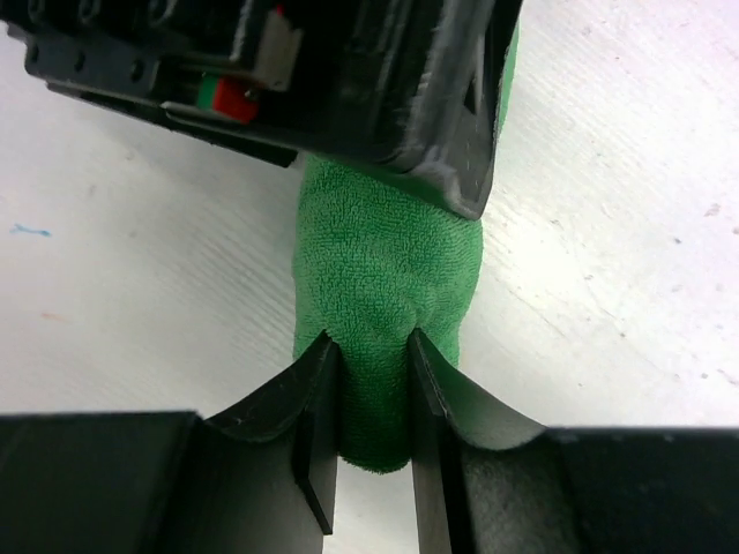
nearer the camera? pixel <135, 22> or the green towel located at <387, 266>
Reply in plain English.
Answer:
Between pixel <135, 22> and the green towel located at <387, 266>, the lens is nearest to pixel <135, 22>.
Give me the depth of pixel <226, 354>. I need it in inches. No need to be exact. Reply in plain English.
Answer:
Pixel <226, 354> appears at a camera distance of 8 inches.
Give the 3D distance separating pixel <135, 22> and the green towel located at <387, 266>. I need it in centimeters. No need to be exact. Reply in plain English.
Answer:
The actual distance between pixel <135, 22> and the green towel located at <387, 266> is close to 8 centimeters.
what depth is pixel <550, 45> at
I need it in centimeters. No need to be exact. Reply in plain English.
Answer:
The depth of pixel <550, 45> is 19 centimeters.
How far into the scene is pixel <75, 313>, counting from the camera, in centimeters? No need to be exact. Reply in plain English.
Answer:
Pixel <75, 313> sits 20 centimeters from the camera.
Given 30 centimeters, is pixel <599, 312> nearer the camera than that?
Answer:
yes
